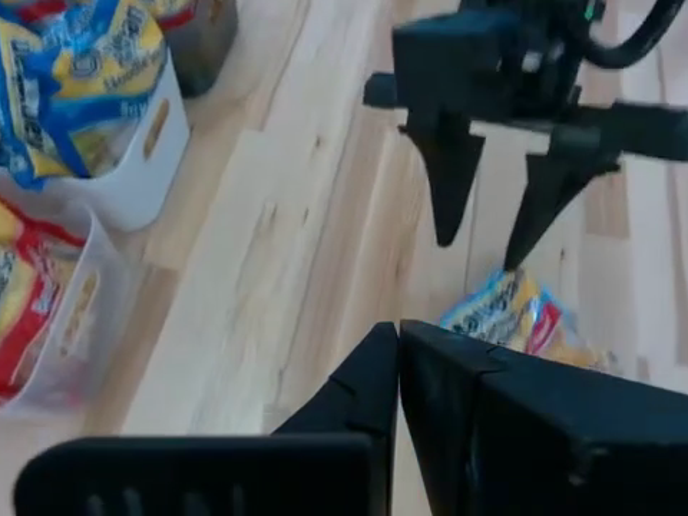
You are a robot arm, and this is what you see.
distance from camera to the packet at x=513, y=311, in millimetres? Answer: Looks like 326 mm.
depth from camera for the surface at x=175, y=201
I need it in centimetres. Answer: 40.1 cm.
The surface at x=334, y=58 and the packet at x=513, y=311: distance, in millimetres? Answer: They're about 313 mm apart.
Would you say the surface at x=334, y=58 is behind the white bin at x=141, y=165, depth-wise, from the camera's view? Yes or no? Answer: Yes.
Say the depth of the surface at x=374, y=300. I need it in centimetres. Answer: That's 35.9 cm.
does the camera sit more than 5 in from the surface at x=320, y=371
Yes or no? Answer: Yes.
